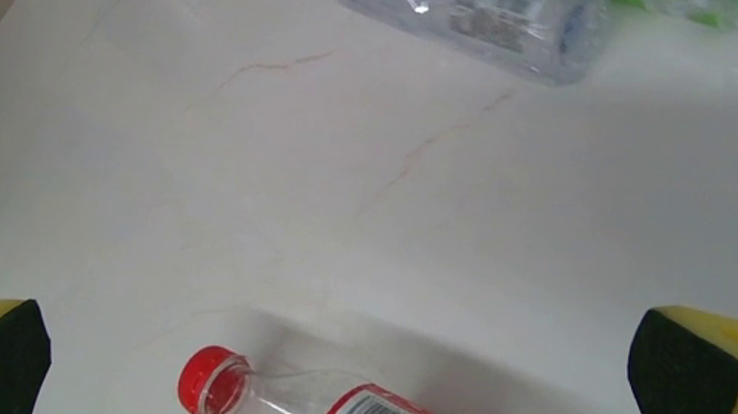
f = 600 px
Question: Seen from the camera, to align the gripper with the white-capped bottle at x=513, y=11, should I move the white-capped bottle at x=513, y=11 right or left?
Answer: Left.

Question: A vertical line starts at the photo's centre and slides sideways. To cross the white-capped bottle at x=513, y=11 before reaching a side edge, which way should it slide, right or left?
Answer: Right.

